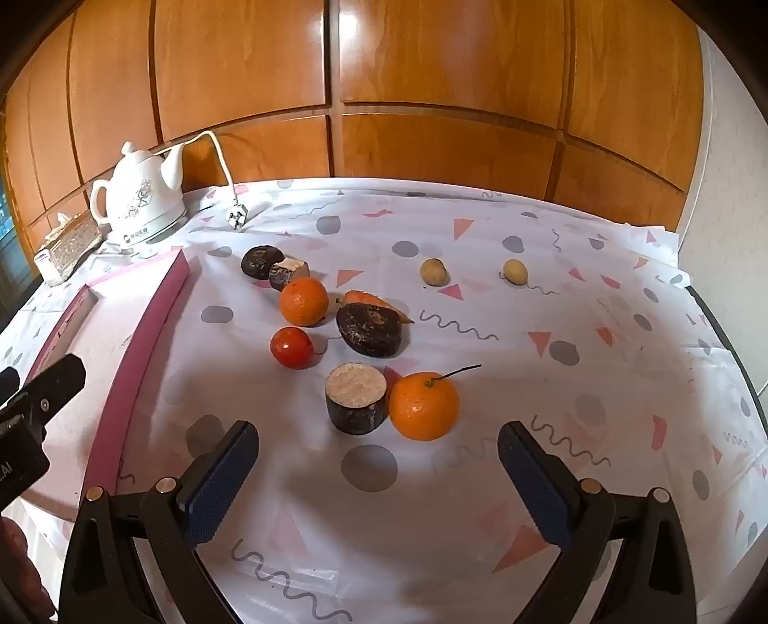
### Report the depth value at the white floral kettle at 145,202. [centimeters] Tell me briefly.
The white floral kettle at 145,202 sits 32.9cm from the camera.

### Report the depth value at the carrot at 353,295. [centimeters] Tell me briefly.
The carrot at 353,295 sits 23.6cm from the camera.

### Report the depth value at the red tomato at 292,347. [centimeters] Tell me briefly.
The red tomato at 292,347 sits 19.0cm from the camera.

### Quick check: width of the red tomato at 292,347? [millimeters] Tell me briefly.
From the image, the width of the red tomato at 292,347 is estimated at 31mm.

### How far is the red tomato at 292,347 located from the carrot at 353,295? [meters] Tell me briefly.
The real-world distance between the red tomato at 292,347 and the carrot at 353,295 is approximately 0.072m.

